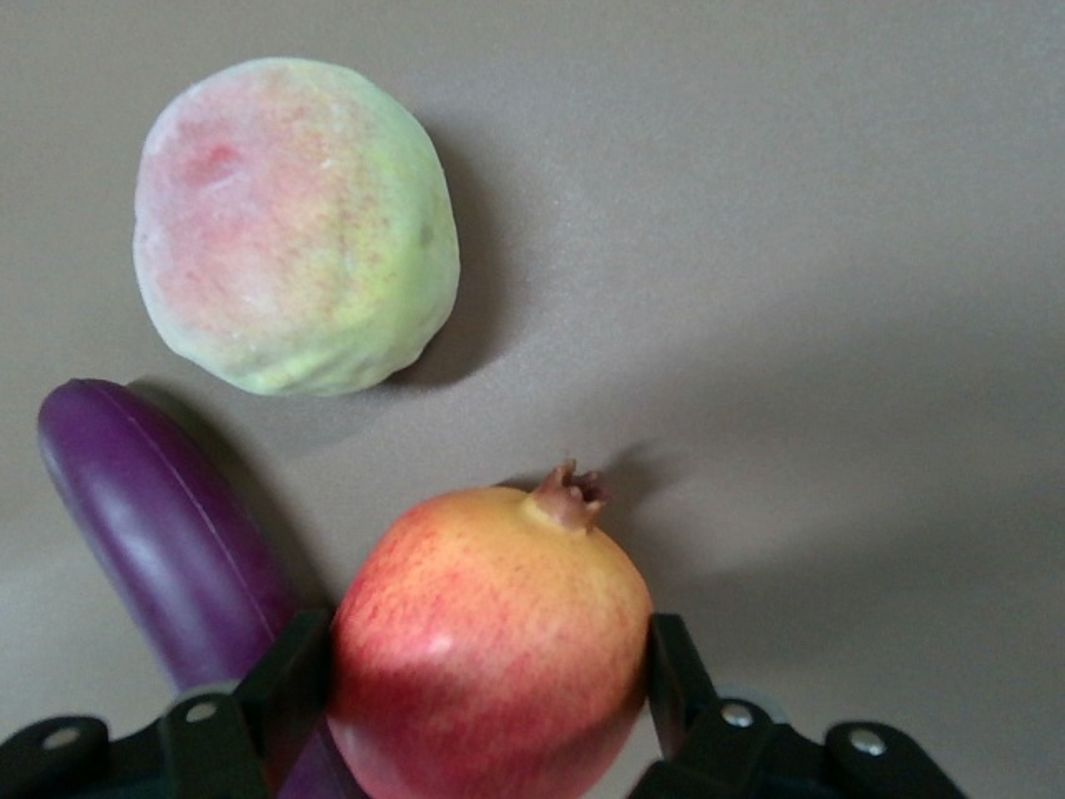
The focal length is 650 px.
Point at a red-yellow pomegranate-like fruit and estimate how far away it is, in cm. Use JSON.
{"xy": [490, 628], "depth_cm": 12.8}
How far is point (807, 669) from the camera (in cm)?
17.8
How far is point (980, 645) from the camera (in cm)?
16.7
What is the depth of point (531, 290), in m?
0.186
